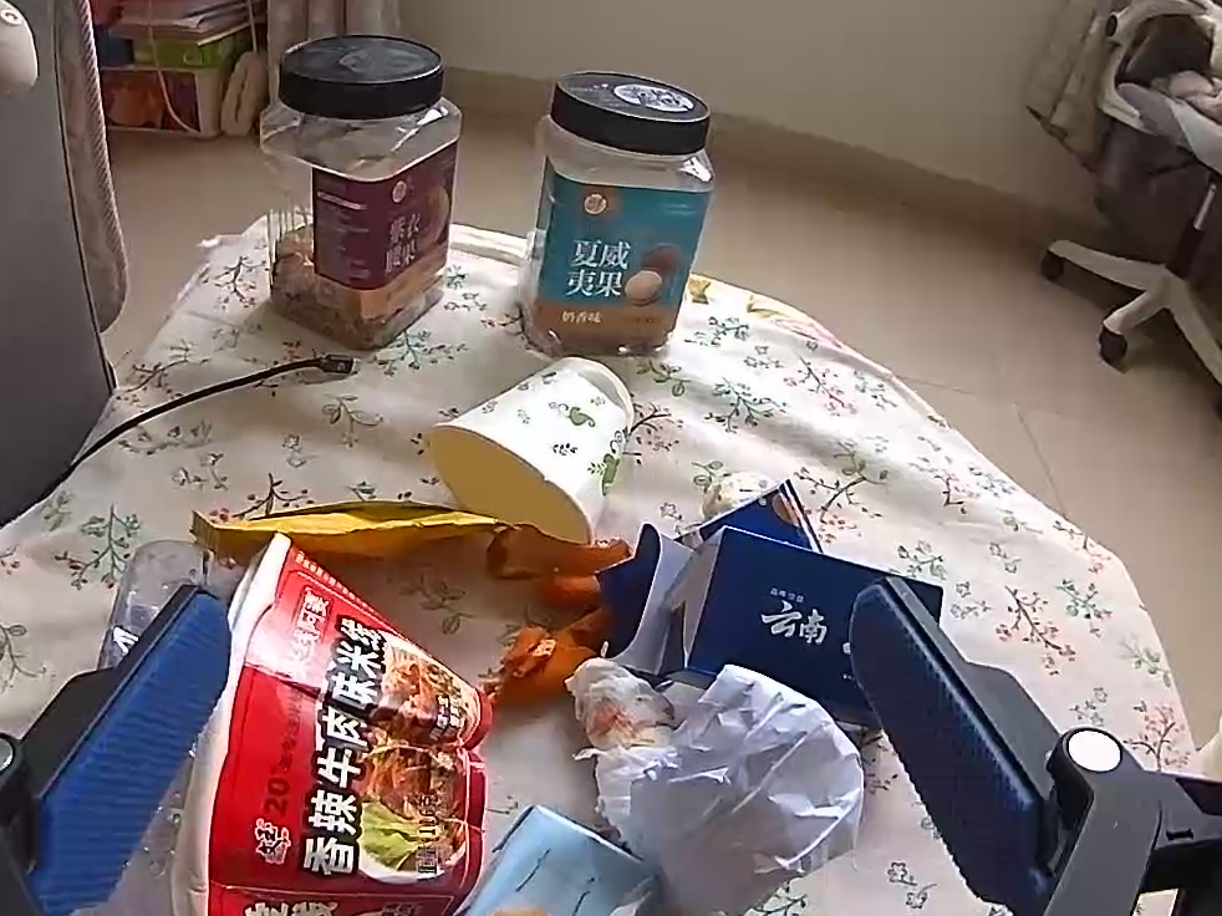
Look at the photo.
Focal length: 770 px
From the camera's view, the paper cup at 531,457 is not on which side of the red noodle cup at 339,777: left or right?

left

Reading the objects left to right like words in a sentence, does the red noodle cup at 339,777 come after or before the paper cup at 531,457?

before

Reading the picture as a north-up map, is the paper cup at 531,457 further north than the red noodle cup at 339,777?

yes

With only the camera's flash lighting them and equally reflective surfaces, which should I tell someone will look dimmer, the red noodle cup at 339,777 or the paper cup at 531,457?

the paper cup

